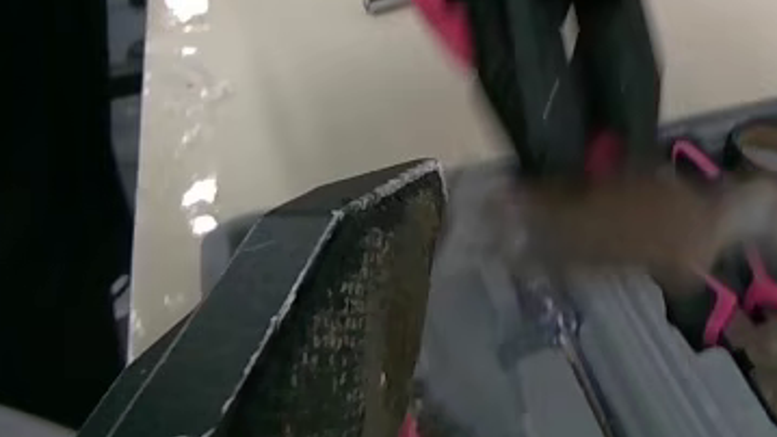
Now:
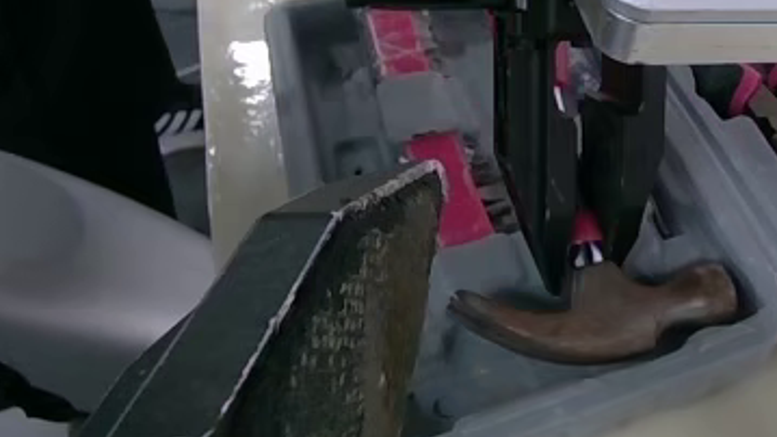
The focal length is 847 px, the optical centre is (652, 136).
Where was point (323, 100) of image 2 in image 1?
hidden
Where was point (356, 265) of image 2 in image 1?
on the gripper
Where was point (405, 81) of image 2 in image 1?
hidden
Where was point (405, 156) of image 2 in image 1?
hidden
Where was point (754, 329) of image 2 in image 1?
out of view
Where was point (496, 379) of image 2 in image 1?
out of view
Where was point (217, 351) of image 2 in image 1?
on the gripper
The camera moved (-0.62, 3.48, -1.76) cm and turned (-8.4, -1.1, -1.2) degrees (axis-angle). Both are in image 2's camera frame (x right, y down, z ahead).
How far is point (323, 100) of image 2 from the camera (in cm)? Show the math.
Match in image 1: hidden, so can't triangulate
Depth by eye ≈ 29.3 cm
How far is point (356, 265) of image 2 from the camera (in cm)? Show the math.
Match in image 1: it moves with the camera, so can't triangulate
Depth by eye ≈ 7.5 cm
